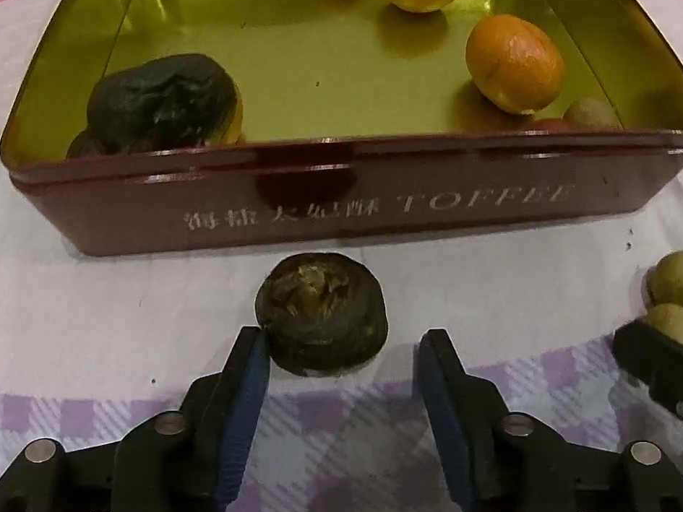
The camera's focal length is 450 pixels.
If every pixel's x is replaced by image width minus x, does the dark wrinkled fruit near (321, 324) then sit to the left or right of the dark shrivelled fruit near (162, 104)? Left
From the camera's perspective, is 'to the left of the dark wrinkled fruit near (321, 324)' a wrong description of where the dark shrivelled fruit near (162, 104) is? No
